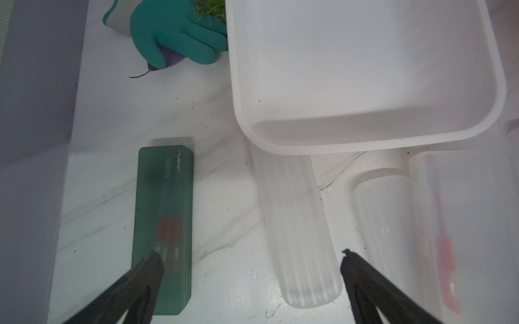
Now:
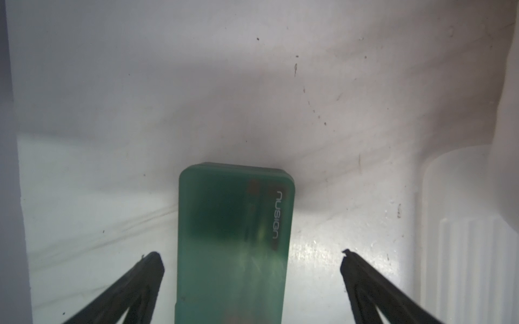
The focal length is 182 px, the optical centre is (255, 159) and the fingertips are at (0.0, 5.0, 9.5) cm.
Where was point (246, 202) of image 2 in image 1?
[166, 158]
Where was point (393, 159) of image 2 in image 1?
[238, 138]
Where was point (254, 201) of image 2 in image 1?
[170, 157]
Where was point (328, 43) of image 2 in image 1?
[204, 96]
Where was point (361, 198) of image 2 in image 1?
[227, 157]
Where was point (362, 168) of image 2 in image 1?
[225, 143]
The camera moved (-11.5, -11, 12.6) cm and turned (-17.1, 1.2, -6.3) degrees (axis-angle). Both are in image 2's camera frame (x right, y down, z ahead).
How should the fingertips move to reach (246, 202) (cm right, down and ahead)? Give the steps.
In image 1: (166, 158)
Lens distortion: small
Corrected for the turn = (166, 158) rotated by (17.1, -1.2, 6.3) degrees = (160, 91)
Shift in y = 91 - 202 = -111 px
Pixels from centre = 91 - 159 = -68 px
Depth = (focal length * move down - pixels from centre * move ahead) / shift = (182 * (-11) - (-68) * 12.6) / (-111) = (-2002 - (-856.8)) / (-111) = -1145.2 / (-111) = 10.3 cm
Right of the camera = (x - centre x) * depth / focal length = (246 - 255) * 10.3 / 182 = -0.5 cm
Down from the camera = (y - centre y) * depth / focal length = (202 - 159) * 10.3 / 182 = 2.4 cm
From the fingertips = (right, down, depth) - fingertips = (-0.5, 2.4, 10.3) - (0.0, 5.0, 9.5) = (-0.5, -2.6, 0.8) cm
Between the fingers? no
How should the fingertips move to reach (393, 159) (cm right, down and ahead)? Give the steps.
In image 1: (238, 138)
Lens distortion: small
Corrected for the turn = (238, 138) rotated by (17.1, -1.2, 6.3) degrees = (238, 77)
Shift in x = 238 - 393 = -155 px
Pixels from centre = 238 - 255 = -17 px
Depth = (focal length * move right - pixels from centre * move ahead) / shift = (182 * (-11.5) - (-17) * 12.6) / (-155) = (-2093 - (-214.2)) / (-155) = -1878.8 / (-155) = 12.1 cm
Right of the camera = (x - centre x) * depth / focal length = (393 - 255) * 12.1 / 182 = 9.2 cm
Down from the camera = (y - centre y) * depth / focal length = (159 - 159) * 12.1 / 182 = 0.0 cm
From the fingertips = (right, down, depth) - fingertips = (9.2, 0.0, 12.1) - (0.0, 5.0, 9.5) = (9.2, -5.0, 2.6) cm
Between the fingers? no
